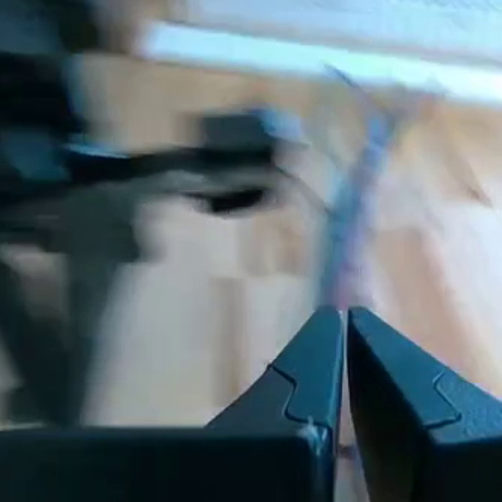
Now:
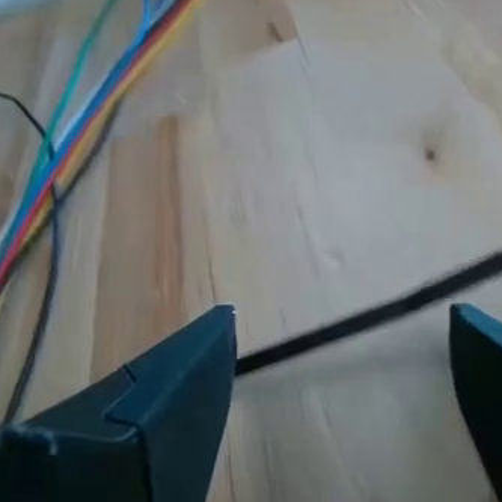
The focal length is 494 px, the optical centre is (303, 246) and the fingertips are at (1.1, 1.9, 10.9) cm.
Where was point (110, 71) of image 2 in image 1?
[348, 172]
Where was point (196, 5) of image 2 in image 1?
[409, 150]
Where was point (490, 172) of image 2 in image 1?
out of view
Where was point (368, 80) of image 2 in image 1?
out of view
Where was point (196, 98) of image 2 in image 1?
[427, 219]
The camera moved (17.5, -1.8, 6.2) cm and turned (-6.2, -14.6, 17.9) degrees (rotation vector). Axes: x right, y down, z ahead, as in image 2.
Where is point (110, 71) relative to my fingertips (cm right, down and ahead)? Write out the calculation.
Same point in image 1: (348, 172)
Lens distortion: small
Without the rotation = (348, 172) rotated by (6.2, 14.6, -17.9) degrees = (445, 80)
Shift in x = 445 - 110 = 335 px
Pixels from centre = 445 - 303 = 142 px
Depth = (focal length × move right - pixels from centre × move ahead) / shift = (494 × 17.5 - 142 × 6.2) / 335 = (8645 - 880.4) / 335 = 7764.6 / 335 = 23.2 cm
Right of the camera = (x - centre x) × depth / focal length = (110 - 303) × 23.2 / 494 = -9.1 cm
Down from the camera = (y - centre y) × depth / focal length = (71 - 246) × 23.2 / 494 = -8.2 cm
Offset = (right, down, depth) - fingertips = (-9.1, -8.2, 23.2) - (1.1, 1.9, 10.9) = (-10.2, -10.1, 12.3) cm
Between the fingers? no
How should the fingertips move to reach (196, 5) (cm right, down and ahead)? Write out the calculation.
Same point in image 1: (409, 150)
Lens distortion: small
Without the rotation = (409, 150) rotated by (6.2, 14.6, -17.9) degrees = (506, 30)
Shift in x = 506 - 196 = 310 px
Pixels from centre = 506 - 303 = 203 px
Depth = (focal length × move right - pixels from centre × move ahead) / shift = (494 × 17.5 - 203 × 6.2) / 310 = (8645 - 1258.6) / 310 = 7386.4 / 310 = 23.8 cm
Right of the camera = (x - centre x) × depth / focal length = (196 - 303) × 23.8 / 494 = -5.2 cm
Down from the camera = (y - centre y) × depth / focal length = (5 - 246) × 23.8 / 494 = -11.6 cm
Offset = (right, down, depth) - fingertips = (-5.2, -11.6, 23.8) - (1.1, 1.9, 10.9) = (-6.3, -13.5, 12.9) cm
Between the fingers? no
